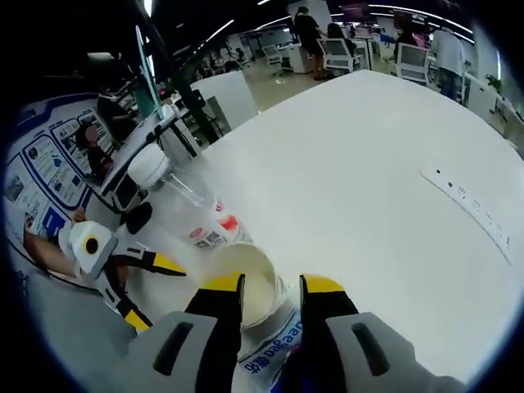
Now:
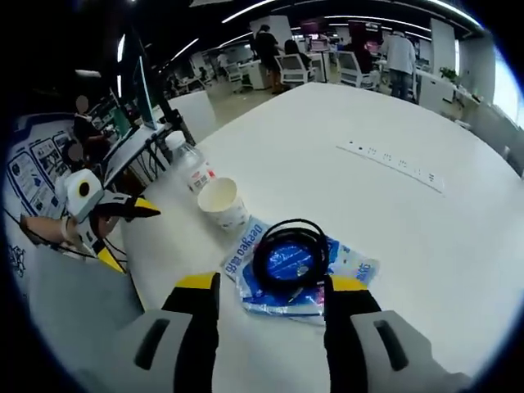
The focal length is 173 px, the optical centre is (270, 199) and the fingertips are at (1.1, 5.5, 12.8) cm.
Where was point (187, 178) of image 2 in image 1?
[183, 235]
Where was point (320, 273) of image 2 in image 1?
out of view
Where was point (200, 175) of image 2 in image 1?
[204, 233]
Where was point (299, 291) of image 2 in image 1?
out of view
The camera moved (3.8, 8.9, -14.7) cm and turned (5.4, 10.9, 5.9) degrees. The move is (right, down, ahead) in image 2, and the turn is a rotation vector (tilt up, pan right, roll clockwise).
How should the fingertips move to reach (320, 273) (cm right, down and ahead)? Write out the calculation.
Match in image 1: out of view, so can't triangulate
Depth ≈ 18.1 cm
Right of the camera ≈ 5.8 cm
Down from the camera ≈ 8.6 cm
From the fingertips = (right, down, depth) − fingertips = (5.8, 8.6, 18.1) − (1.1, 5.5, 12.8) = (4.7, 3.1, 5.3) cm
Between the fingers? no
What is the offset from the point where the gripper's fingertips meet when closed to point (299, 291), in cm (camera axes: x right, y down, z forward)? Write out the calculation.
Match in image 1: out of view, so can't triangulate
Depth ≈ 17.6 cm
Right of the camera ≈ 3.3 cm
Down from the camera ≈ 10.5 cm
From the fingertips = (right, down, depth) − fingertips = (3.3, 10.5, 17.6) − (1.1, 5.5, 12.8) = (2.2, 5.0, 4.8) cm
Between the fingers? no
